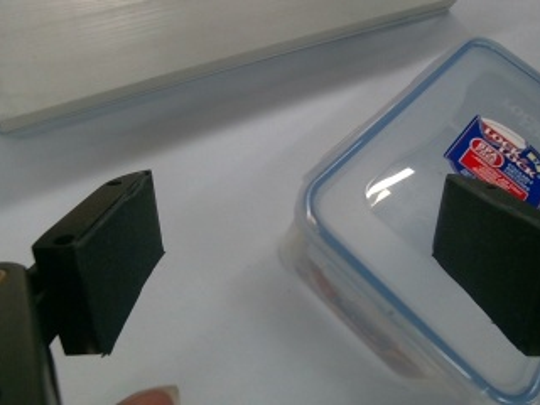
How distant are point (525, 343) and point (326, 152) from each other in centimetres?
18.7

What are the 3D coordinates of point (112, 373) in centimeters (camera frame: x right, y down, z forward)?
(-7.2, 7.8, 16.6)

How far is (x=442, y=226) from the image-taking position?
0.103 metres

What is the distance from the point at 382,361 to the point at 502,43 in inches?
13.20

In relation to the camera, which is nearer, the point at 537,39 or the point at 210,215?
the point at 210,215

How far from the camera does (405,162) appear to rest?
6.98 inches

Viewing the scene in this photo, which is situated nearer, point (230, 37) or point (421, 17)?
point (230, 37)

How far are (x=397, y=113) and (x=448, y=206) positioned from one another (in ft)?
0.315

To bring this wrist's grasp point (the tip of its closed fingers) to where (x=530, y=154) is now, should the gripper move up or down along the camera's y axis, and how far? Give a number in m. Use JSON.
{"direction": "up", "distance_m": 0.031}

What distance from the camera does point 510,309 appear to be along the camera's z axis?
0.267 ft

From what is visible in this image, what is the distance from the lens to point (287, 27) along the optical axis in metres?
0.278

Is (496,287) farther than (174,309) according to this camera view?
No

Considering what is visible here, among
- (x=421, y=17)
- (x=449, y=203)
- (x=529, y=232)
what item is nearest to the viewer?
(x=529, y=232)

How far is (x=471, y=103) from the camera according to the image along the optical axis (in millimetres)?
197

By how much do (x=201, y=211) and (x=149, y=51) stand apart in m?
0.115

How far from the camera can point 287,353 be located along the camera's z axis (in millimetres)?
187

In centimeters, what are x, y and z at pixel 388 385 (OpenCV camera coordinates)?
(6.2, 9.6, 19.1)

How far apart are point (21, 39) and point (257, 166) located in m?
0.164

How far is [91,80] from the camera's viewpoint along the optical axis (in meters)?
0.221

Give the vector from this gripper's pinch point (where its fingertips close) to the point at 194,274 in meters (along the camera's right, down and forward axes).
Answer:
(-0.051, 0.032, 0.083)

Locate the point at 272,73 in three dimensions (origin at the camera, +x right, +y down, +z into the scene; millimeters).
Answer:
(2, -97, 275)

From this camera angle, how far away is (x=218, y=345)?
7.17 inches

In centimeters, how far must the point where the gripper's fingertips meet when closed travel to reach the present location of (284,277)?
10.0

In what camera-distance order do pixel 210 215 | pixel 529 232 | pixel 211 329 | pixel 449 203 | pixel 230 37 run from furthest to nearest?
pixel 230 37 → pixel 210 215 → pixel 211 329 → pixel 449 203 → pixel 529 232

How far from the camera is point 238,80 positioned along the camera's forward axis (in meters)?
0.265

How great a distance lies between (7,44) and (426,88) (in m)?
0.246

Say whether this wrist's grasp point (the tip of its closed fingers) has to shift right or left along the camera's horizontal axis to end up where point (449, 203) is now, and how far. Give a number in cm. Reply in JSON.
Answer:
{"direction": "right", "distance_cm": 3.8}
